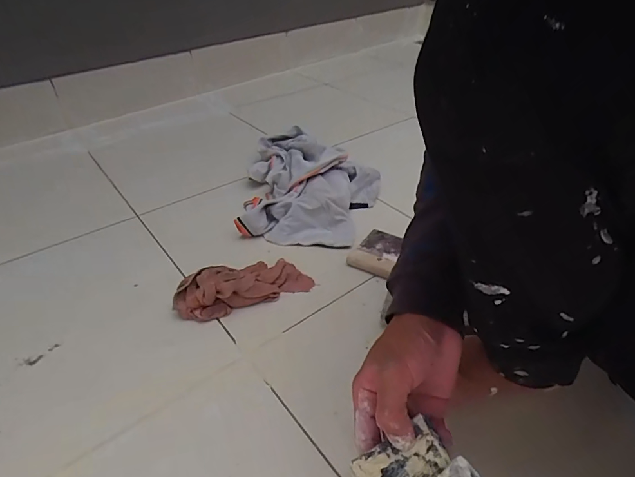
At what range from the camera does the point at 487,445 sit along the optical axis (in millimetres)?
407

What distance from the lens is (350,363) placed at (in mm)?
492

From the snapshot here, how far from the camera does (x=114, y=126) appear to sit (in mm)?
1052

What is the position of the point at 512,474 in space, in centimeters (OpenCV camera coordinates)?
(19.5, 23.5, 38.8)

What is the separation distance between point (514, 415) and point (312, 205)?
1.376ft

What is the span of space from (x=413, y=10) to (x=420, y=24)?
8.0cm

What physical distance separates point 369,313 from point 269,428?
0.670 ft

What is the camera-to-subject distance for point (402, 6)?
1948 millimetres

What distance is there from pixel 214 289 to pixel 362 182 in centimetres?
37.4

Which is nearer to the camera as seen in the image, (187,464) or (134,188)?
(187,464)

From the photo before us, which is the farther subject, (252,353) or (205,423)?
(252,353)

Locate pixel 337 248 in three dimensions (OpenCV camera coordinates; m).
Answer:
(0.034, 0.017, 0.661)

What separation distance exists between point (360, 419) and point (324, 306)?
25.4cm

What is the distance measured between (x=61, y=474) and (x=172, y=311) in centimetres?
21.3

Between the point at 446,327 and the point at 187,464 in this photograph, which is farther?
the point at 187,464

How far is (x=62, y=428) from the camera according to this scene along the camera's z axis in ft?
1.38

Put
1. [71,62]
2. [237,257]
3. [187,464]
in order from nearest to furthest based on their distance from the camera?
[187,464] → [237,257] → [71,62]

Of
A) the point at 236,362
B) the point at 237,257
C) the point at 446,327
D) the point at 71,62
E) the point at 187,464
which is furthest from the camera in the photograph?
the point at 71,62

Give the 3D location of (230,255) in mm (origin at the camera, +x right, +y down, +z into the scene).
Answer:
(-140, 27, 626)

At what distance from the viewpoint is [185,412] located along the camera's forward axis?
1.445 feet

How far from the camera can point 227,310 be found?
1.798 feet

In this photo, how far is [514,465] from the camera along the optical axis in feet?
1.29

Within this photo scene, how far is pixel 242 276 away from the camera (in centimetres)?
55.3
